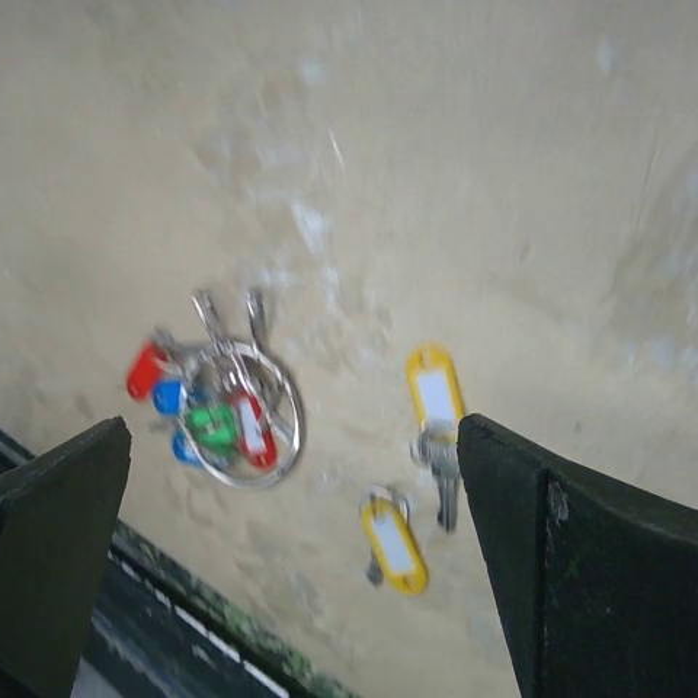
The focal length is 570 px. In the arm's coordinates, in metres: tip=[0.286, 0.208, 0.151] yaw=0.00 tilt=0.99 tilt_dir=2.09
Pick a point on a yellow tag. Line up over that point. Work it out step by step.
Yellow tag: at (429, 367)
Going straight down, the gripper lands at: (467, 370)
Error right in the image: about -0.018 m
Error up in the image: about 0.000 m
Image right, in the arm's axes = (cos(yaw), sin(yaw)) = (cos(0.00), sin(0.00)) = (1.000, 0.000)
Image up, in the arm's axes = (-sin(yaw), cos(yaw)) = (0.000, 1.000)
Move = error right * image right + error up * image up = -0.018 * (1.000, 0.000) + 0.000 * (0.000, 1.000) = (-0.018, 0.000) m
Target = tip + move = (0.286, 0.208) + (-0.018, 0.000) = (0.268, 0.208) m
Distance to move = sqrt((-0.018)^2 + 0.000^2) = 0.018 m
Already lined up (within 0.02 m)? 0.018 < 0.02, so yes
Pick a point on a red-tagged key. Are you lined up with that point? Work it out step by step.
Red-tagged key: at (258, 444)
Going straight down, the gripper lands at: (467, 370)
Error right in the image: about -0.123 m
Error up in the image: about -0.051 m
Image right, in the arm's axes = (cos(yaw), sin(yaw)) = (cos(0.00), sin(0.00)) = (1.000, 0.000)
Image up, in the arm's axes = (-sin(yaw), cos(yaw)) = (0.000, 1.000)
Move = error right * image right + error up * image up = -0.123 * (1.000, 0.000) + (-0.051) * (0.000, 1.000) = (-0.123, -0.051) m
Target = tip + move = (0.286, 0.208) + (-0.123, -0.051) = (0.163, 0.157) m
Distance to move = sqrt((-0.123)^2 + (-0.051)^2) = 0.133 m
Lined up (within 0.02 m)? 0.133 >= 0.02, so no
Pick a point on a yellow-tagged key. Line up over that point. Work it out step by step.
Yellow-tagged key: at (393, 546)
Going straight down, the gripper lands at: (467, 370)
Error right in the image: about -0.038 m
Error up in the image: about -0.094 m
Image right, in the arm's axes = (cos(yaw), sin(yaw)) = (cos(0.00), sin(0.00)) = (1.000, 0.000)
Image up, in the arm's axes = (-sin(yaw), cos(yaw)) = (0.000, 1.000)
Move = error right * image right + error up * image up = -0.038 * (1.000, 0.000) + (-0.094) * (0.000, 1.000) = (-0.038, -0.094) m
Target = tip + move = (0.286, 0.208) + (-0.038, -0.094) = (0.248, 0.114) m
Distance to move = sqrt((-0.038)^2 + (-0.094)^2) = 0.101 m
Already lined up (within 0.02 m)? 0.101 >= 0.02, so no
